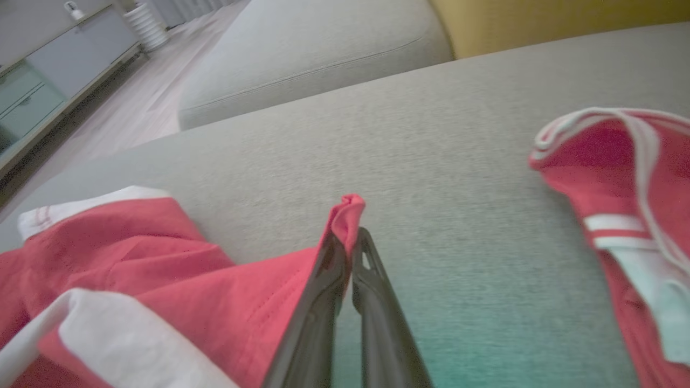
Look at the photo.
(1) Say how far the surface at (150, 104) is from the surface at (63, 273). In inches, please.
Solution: ~78.2 inches
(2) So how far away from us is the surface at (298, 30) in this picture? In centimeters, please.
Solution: ~50.8 centimeters
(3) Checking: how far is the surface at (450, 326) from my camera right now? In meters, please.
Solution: ~0.125 meters
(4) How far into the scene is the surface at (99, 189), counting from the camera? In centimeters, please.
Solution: ~32.0 centimeters
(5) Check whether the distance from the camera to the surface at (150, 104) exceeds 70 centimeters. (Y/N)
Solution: Y
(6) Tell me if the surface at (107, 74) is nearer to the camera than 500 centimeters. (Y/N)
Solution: Y
